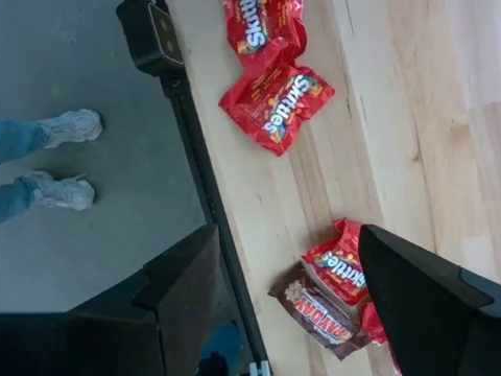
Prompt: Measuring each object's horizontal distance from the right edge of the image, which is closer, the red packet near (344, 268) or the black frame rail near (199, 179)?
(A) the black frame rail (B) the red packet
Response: B

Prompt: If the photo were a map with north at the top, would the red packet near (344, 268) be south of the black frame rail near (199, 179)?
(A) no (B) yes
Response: B

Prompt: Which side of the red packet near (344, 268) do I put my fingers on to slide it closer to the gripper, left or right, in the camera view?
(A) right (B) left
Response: A

